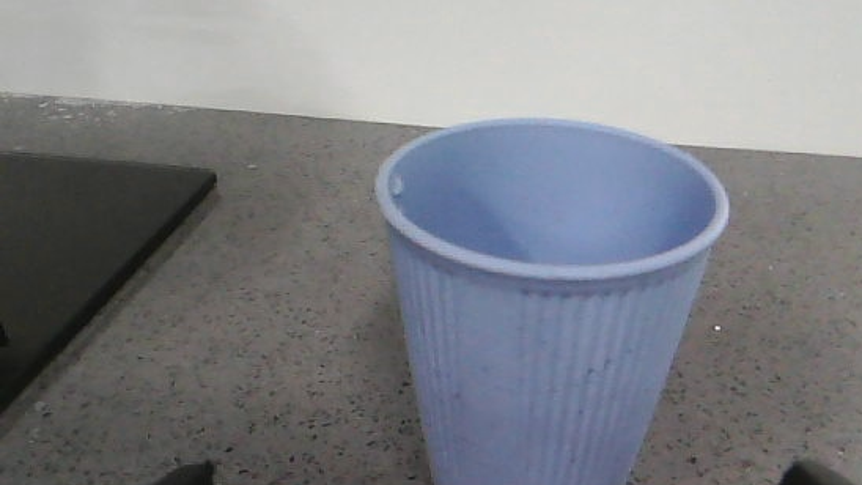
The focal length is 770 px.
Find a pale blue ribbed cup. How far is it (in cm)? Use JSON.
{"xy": [551, 240], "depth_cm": 21.8}
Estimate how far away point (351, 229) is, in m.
0.38
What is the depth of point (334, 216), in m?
0.39
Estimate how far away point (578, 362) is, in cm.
16.4
